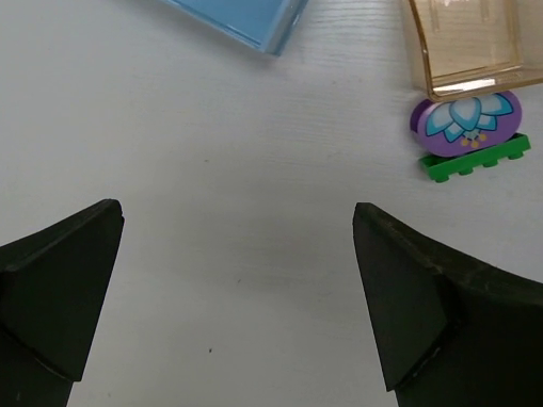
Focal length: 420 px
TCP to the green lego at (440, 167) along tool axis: 9.4 centimetres.
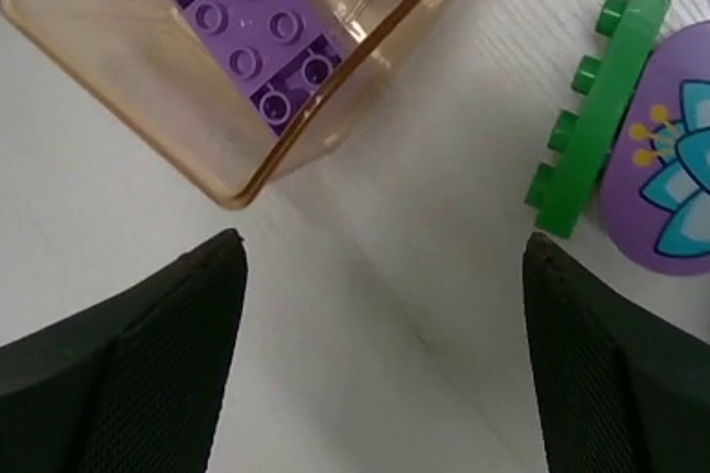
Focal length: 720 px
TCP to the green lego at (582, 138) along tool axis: 3.6 centimetres.
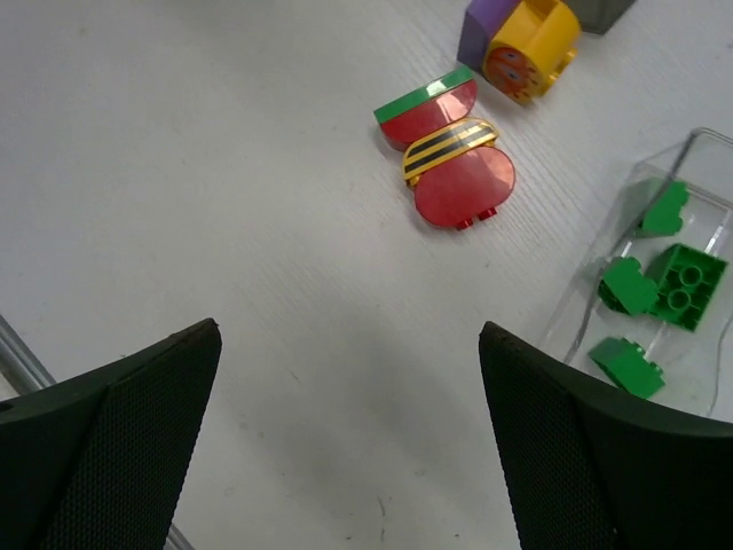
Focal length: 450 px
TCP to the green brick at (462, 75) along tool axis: 18.8 centimetres.
